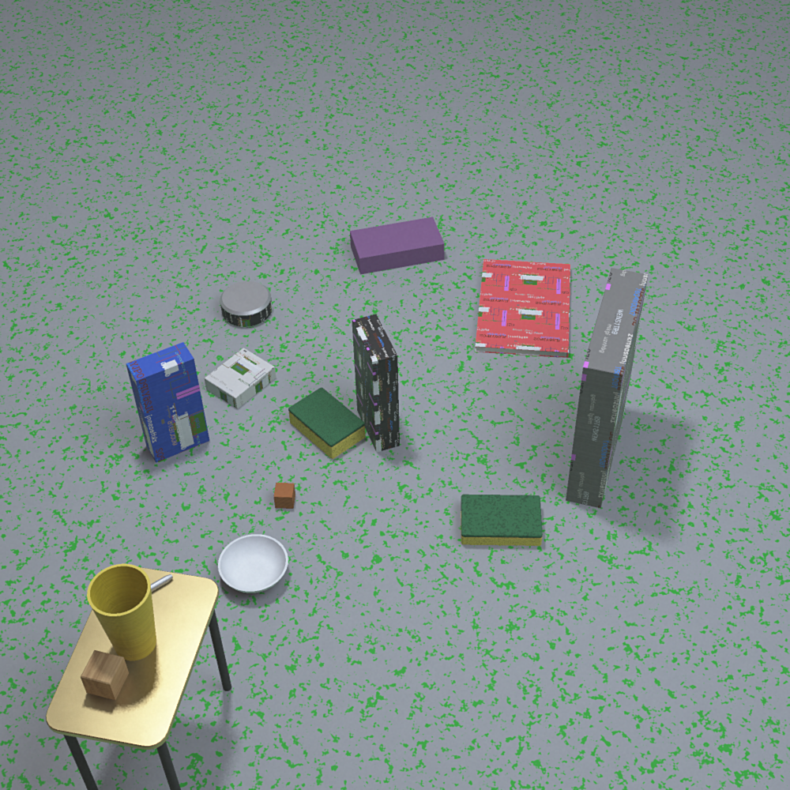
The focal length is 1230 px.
**Question:** Need depth of the cup at pixel (121, 597) from the camera. Use m. Answer in a sentence.
**Answer:** The depth is 1.35 m.

**Question:** Going by depth from the camera, is the sponge at pixel (501, 520) the nearer one relative to the spot at (255, 294)? Return a boolean.
**Answer:** true

**Question:** Based on this photo, what's the distance between the sponge at pixel (501, 520) and the block at pixel (104, 675) in m? Tell me briefly.
**Answer:** Looks like 0.63 m.

**Question:** What distance is there between the book at pixel (524, 309) and the cup at pixel (121, 597) in m? Tell me briefly.
**Answer:** roughly 0.93 m

**Question:** How far into the scene is the block at pixel (104, 675), counting from the camera in m? Tell me briefly.
**Answer:** Roughly 1.31 m from the viewpoint.

**Question:** So is the spot at (268, 364) further from the camera than 0.8 m, would you say? Return a boolean.
**Answer:** true

